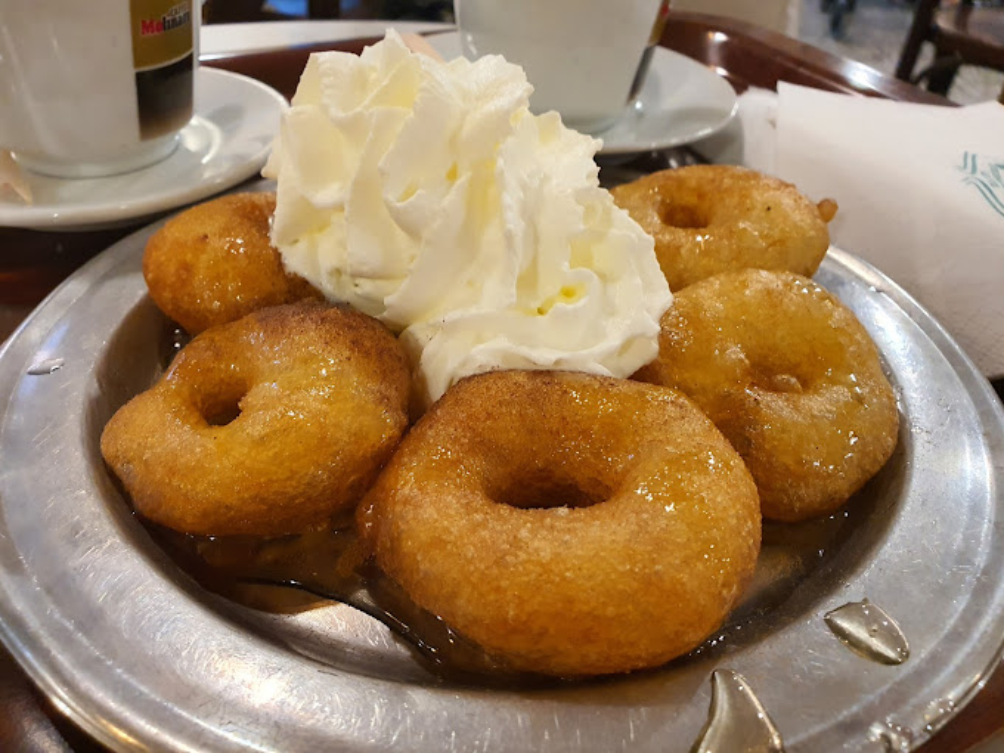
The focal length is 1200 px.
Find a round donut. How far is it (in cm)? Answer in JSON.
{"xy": [566, 521], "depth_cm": 23.4}
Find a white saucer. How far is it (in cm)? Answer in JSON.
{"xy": [656, 105], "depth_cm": 45.3}
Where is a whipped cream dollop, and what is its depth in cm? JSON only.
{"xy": [461, 217], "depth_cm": 27.7}
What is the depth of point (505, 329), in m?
0.273
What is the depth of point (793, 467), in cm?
26.6
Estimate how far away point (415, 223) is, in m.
0.277
